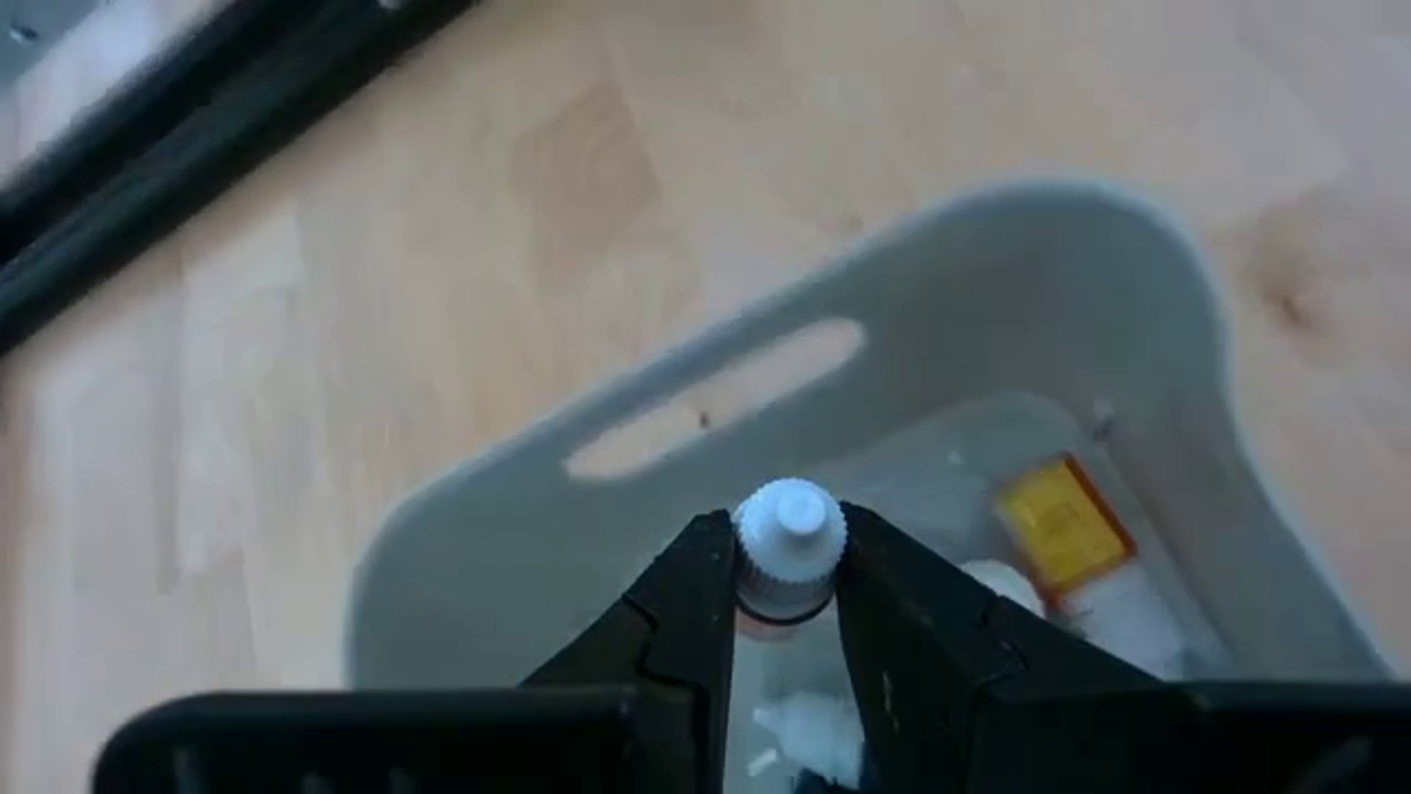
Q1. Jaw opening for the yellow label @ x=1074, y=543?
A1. 0.016 metres

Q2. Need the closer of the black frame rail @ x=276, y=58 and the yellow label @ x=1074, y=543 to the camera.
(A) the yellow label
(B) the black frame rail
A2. A

